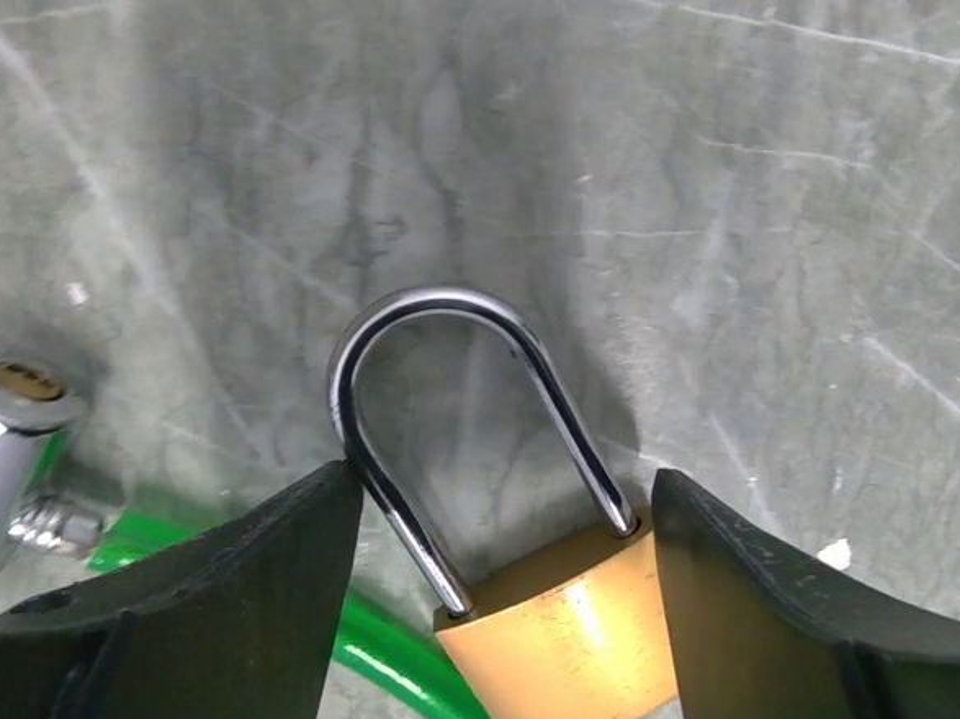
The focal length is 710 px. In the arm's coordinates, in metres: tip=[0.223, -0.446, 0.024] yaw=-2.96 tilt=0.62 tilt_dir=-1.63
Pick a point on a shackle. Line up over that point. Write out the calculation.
Shackle: at (434, 301)
Going straight down, the gripper lands at: (502, 463)
Gap right in the image ≈ -0.015 m
Gap up in the image ≈ 0.037 m
Image right, in the arm's axes = (cos(yaw), sin(yaw)) = (cos(-2.96), sin(-2.96)) = (-0.984, -0.181)
Image up, in the arm's axes = (-sin(yaw), cos(yaw)) = (0.181, -0.984)
Move = gap right · image right + gap up · image up = -0.015 · (-0.984, -0.181) + 0.037 · (0.181, -0.984) = (0.021, -0.034) m
Target = tip + move = (0.223, -0.446) + (0.021, -0.034) = (0.244, -0.480) m
Length of the move = √(0.021² + (-0.034)²) = 0.040 m
Lined up to begin with (within 0.02 m)? 0.040 ≥ 0.02, so no
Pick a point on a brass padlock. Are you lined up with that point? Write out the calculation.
Brass padlock: at (555, 633)
Going straight down, the gripper lands at: (502, 463)
Gap right in the image ≈ 0.009 m
Gap up in the image ≈ -0.033 m
Image right, in the arm's axes = (cos(yaw), sin(yaw)) = (cos(-2.96), sin(-2.96)) = (-0.984, -0.181)
Image up, in the arm's axes = (-sin(yaw), cos(yaw)) = (0.181, -0.984)
Move = gap right · image right + gap up · image up = 0.009 · (-0.984, -0.181) + (-0.033) · (0.181, -0.984) = (-0.015, 0.031) m
Target = tip + move = (0.223, -0.446) + (-0.015, 0.031) = (0.208, -0.415) m
Length of the move = √((-0.015)² + 0.031²) = 0.034 m
Lined up (within 0.02 m)? 0.034 ≥ 0.02, so no
